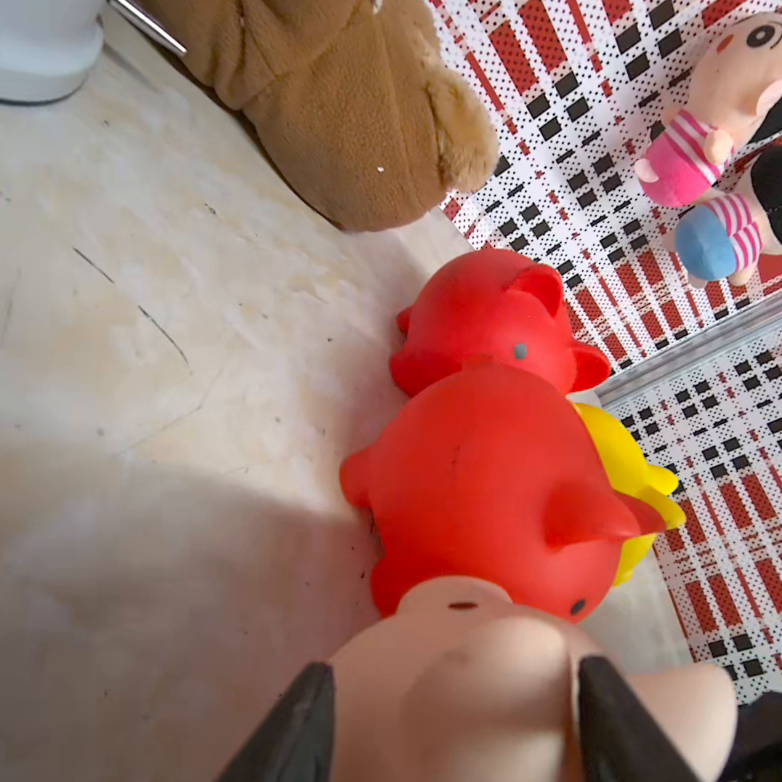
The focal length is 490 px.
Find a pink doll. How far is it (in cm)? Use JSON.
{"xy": [752, 87], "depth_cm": 44.1}
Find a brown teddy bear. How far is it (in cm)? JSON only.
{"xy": [316, 54], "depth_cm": 22.8}
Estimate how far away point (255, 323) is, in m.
0.220
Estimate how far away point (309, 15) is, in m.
0.209
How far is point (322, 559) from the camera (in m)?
0.195
